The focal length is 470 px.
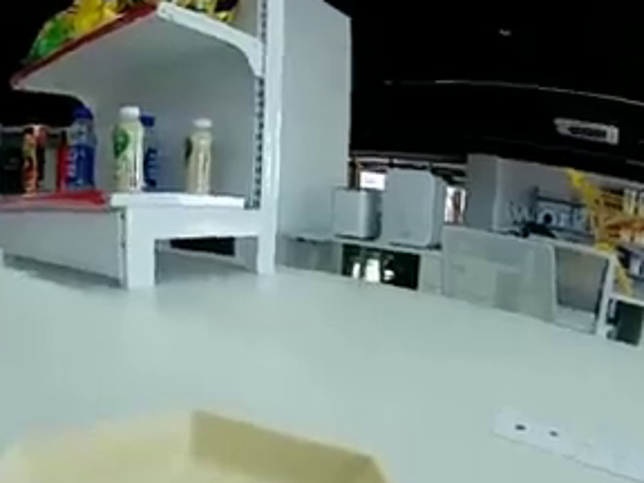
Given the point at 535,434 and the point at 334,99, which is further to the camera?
the point at 334,99

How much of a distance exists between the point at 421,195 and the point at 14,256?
188.6 centimetres

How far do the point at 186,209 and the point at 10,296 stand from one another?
0.35 metres

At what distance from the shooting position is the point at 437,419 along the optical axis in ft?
1.20

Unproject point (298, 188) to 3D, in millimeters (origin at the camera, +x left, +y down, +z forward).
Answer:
(136, -325, 2922)

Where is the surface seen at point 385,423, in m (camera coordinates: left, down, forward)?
(-0.054, 0.137, 0.346)

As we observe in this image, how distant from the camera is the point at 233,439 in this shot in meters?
0.24

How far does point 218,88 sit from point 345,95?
8.806 ft

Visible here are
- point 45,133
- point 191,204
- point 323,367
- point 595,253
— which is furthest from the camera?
point 595,253

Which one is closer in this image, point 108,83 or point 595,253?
point 108,83

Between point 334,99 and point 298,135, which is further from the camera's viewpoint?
point 334,99

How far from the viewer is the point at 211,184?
3.378 feet

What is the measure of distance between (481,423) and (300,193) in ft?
8.61

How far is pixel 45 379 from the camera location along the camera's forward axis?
0.34 metres

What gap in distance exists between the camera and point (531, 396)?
44.2 centimetres

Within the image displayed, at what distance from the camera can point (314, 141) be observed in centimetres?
312.3

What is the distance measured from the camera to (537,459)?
0.31 metres

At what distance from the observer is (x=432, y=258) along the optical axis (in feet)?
7.40

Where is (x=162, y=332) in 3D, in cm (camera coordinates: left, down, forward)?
(18.4, 10.3, 51.6)

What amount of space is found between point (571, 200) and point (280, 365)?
219.55 inches

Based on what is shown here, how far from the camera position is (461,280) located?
1826mm

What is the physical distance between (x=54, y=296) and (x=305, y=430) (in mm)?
526

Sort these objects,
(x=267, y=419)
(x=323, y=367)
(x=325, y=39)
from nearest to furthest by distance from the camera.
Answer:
1. (x=267, y=419)
2. (x=323, y=367)
3. (x=325, y=39)
